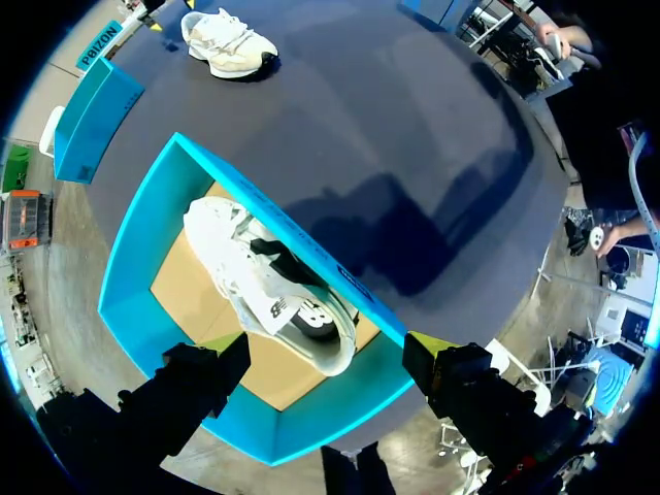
- Please verify whether the lens is less than 200 millimeters from the surface at <230, 401>. True or false?
- false
- Please estimate how far the surface at <304, 123> lies from the surface at <236, 212>.
- approximately 184 millimeters
- How far away from the viewer does the surface at <467, 250> sit?
- approximately 322 millimeters
- Which of the surface at <266, 188> and the surface at <182, 136> is at the greater distance from the camera?
- the surface at <266, 188>
- How far off is the surface at <304, 123> from whoever took this picture?
- approximately 300 millimeters
- Estimate the real-world distance between the surface at <182, 136> and the surface at <467, 250>.
- approximately 439 millimeters
